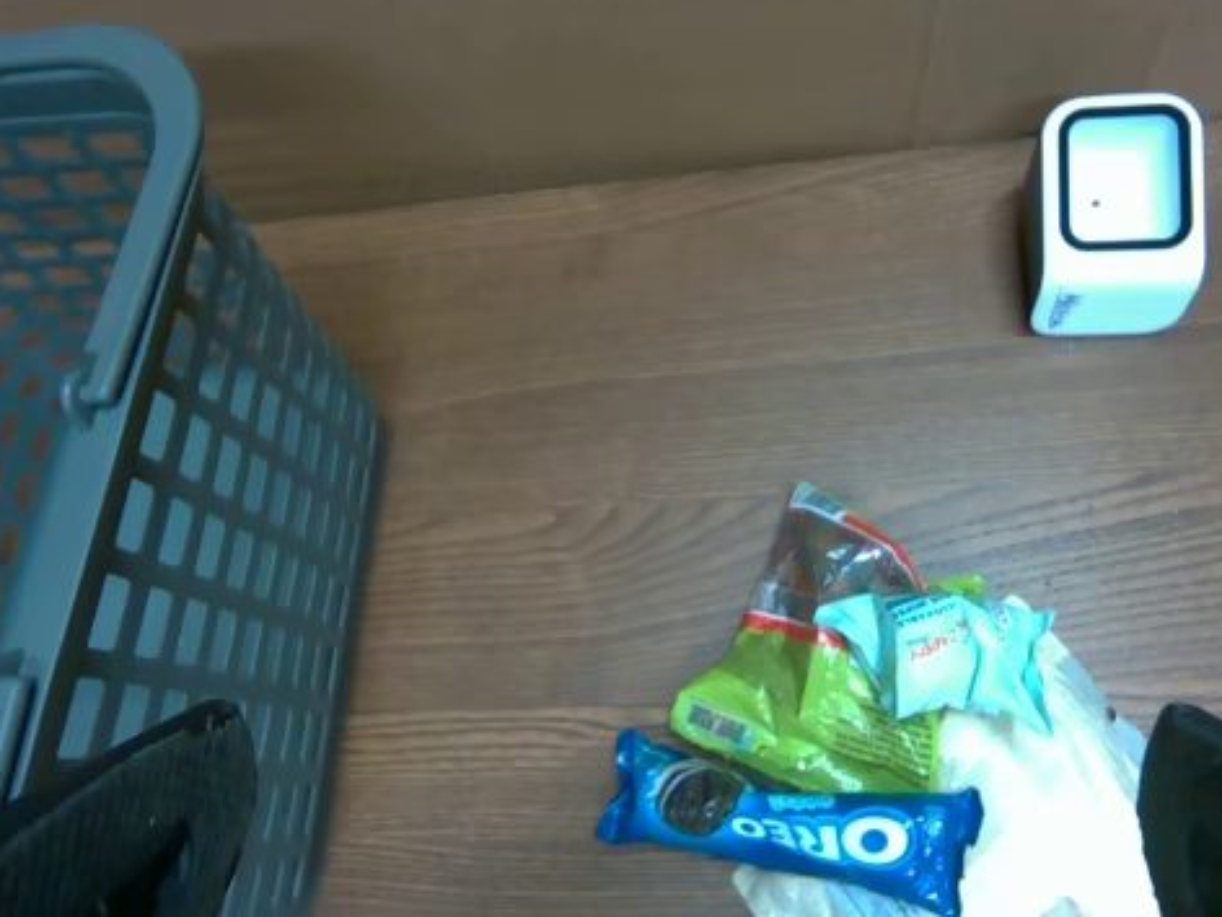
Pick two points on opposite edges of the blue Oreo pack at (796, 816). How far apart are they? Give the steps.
Actual span ≈ 17.8 cm
Endpoints: (616, 778), (965, 853)
Span in pixels = √((965 - 616)² + (853 - 778)²) = 357 px
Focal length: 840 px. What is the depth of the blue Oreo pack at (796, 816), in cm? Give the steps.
Depth = focal length × actual span / span in pixels = 840 × 17.8 / 357 = 41.9 cm
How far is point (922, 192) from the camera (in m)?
0.588
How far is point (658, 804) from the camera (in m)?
0.432
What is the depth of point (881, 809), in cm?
39.4
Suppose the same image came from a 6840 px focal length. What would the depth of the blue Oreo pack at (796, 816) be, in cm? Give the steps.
Depth = focal length × actual span / span in pixels = 6840 × 17.8 / 357 = 341.0 cm
